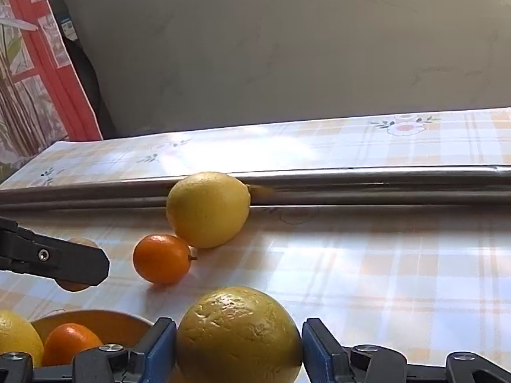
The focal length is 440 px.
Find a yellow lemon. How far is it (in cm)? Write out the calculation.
Position in the image: (208, 205)
Edges: (166, 205), (248, 214)
Span in pixels = √((248 − 166)² + (214 − 205)²) = 82 px
True span ≈ 5.9 cm
Depth = focal length × true span / span in pixels = 440 × 5.9 / 82 = 31.7 cm
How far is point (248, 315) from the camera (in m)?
0.13
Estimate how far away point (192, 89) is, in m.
1.65
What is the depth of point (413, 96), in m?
1.34
